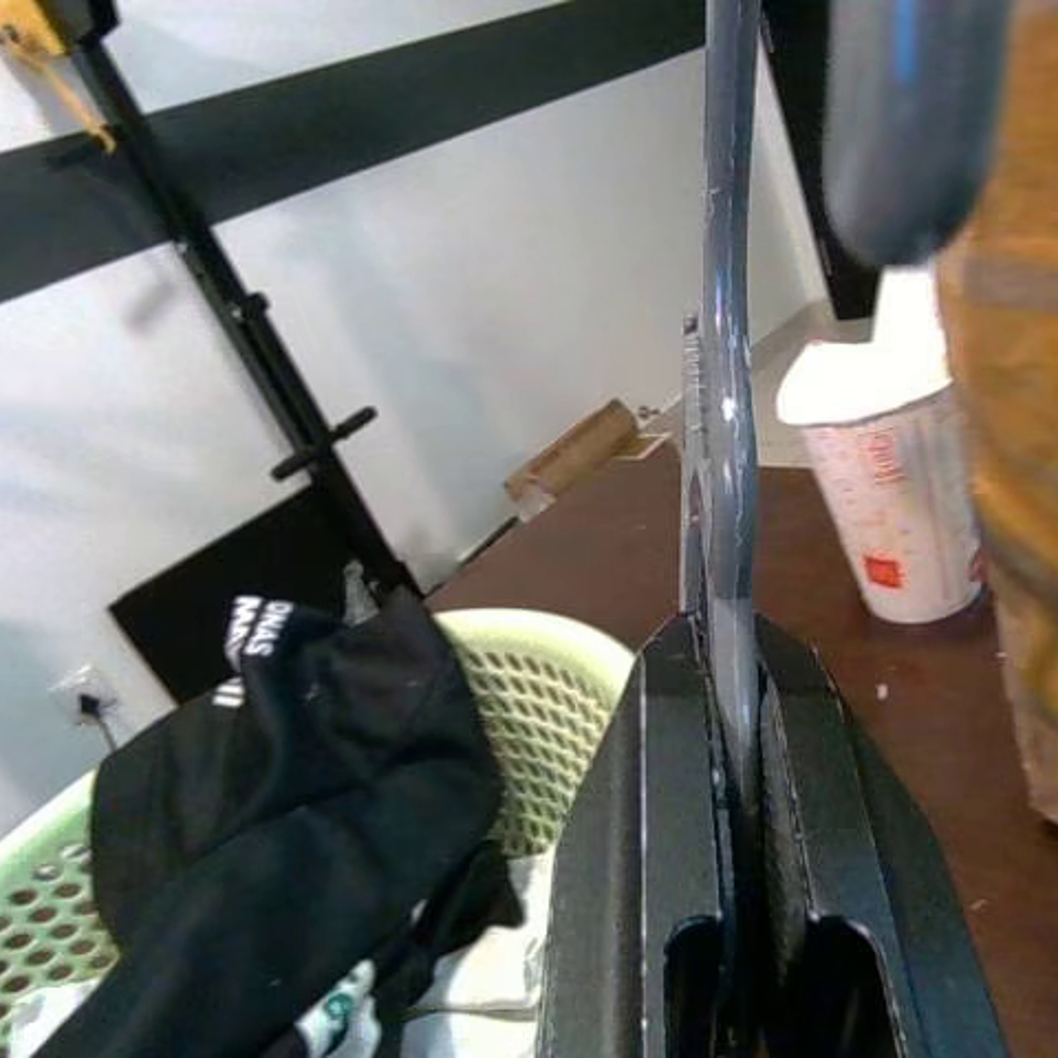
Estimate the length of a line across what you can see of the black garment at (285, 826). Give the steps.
Real span: about 16.1 cm
Endpoints: (94, 832), (493, 821)
Apparent span = sqrt((493 - 94)^2 + (832 - 821)^2) = 399 px
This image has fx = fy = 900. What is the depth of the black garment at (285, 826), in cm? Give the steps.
Distance from the camera = focal length * real span / apparent span = 900 * 16.1 / 399 = 36.3 cm
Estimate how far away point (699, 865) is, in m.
0.070
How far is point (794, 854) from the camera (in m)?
0.071
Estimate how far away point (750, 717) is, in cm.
8.5
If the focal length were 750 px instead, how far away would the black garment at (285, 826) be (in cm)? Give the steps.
Distance from the camera = focal length * real span / apparent span = 750 * 16.1 / 399 = 30.3 cm
